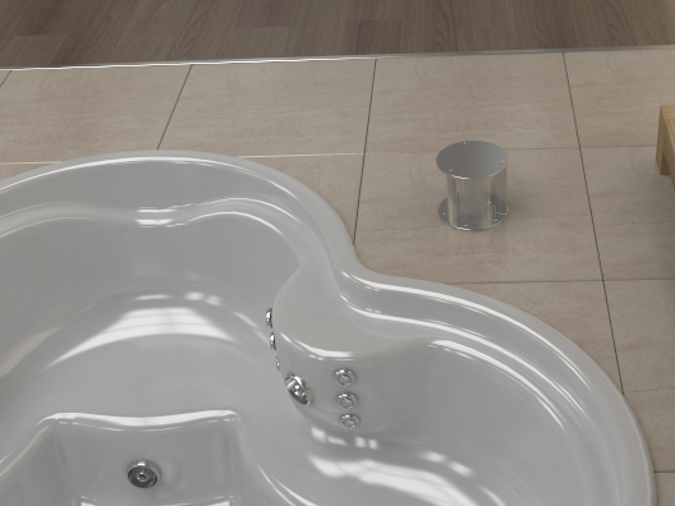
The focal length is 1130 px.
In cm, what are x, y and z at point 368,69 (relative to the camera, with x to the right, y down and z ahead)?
(8, -48, 299)

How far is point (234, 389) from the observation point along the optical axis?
262cm

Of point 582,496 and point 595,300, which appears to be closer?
point 582,496

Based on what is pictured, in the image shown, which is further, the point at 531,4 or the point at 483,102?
the point at 531,4

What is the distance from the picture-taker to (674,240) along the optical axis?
2.27 metres

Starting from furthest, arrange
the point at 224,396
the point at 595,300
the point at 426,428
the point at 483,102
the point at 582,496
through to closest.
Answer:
the point at 483,102 > the point at 224,396 > the point at 426,428 > the point at 595,300 > the point at 582,496

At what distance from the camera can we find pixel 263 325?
107 inches

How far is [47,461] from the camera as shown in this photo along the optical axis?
260cm

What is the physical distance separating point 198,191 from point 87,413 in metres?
0.57

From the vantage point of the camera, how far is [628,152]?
2.55 meters

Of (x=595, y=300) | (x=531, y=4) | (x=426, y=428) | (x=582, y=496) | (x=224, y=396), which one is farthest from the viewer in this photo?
(x=531, y=4)

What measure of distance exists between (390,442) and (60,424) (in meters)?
0.78

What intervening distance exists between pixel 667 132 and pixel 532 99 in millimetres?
504

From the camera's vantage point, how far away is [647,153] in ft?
8.33

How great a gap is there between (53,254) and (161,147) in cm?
36

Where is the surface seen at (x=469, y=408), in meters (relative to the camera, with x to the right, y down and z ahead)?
(0.26, 0.30, 2.20)

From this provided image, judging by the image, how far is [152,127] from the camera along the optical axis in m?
2.83

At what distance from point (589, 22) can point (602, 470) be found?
1.63m

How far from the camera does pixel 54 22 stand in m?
3.40

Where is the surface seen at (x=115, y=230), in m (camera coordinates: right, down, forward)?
(-0.52, -0.05, 2.72)

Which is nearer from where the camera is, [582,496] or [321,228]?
[582,496]

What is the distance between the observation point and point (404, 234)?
7.76ft

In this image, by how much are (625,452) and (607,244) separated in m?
0.60
